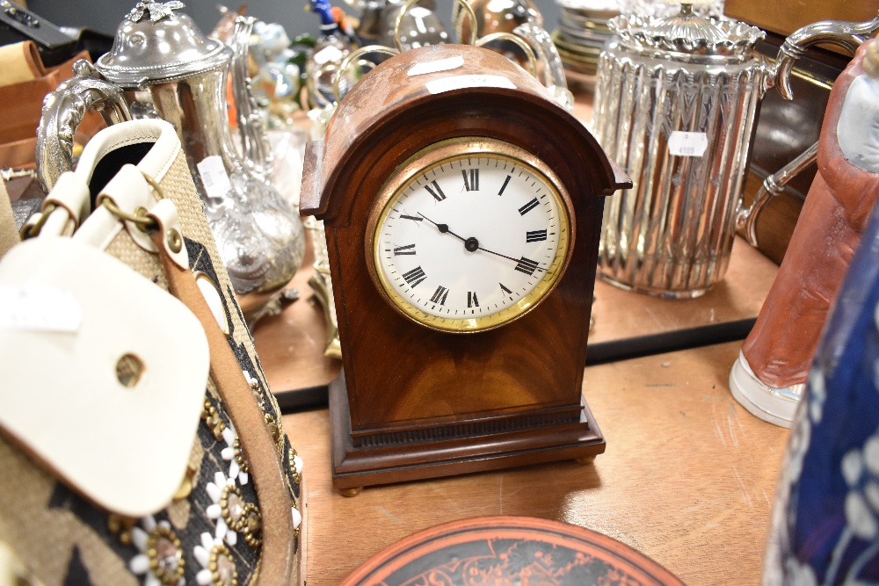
larger of pair the arched clock case at (459, 266) and the wooden plinth base at (451, 449)	The arched clock case.
estimated width of the white enamel clock dial at (469, 235)	10 centimeters.
width (the brass clock bezel at (435, 161))	10 centimeters.
the arched clock case at (459, 266) camera depth	45 centimeters.
the arched clock case at (459, 266) real width	13 centimeters.
distance between the brass clock bezel at (435, 161) and the wooden plinth base at (451, 449)	18 centimeters.
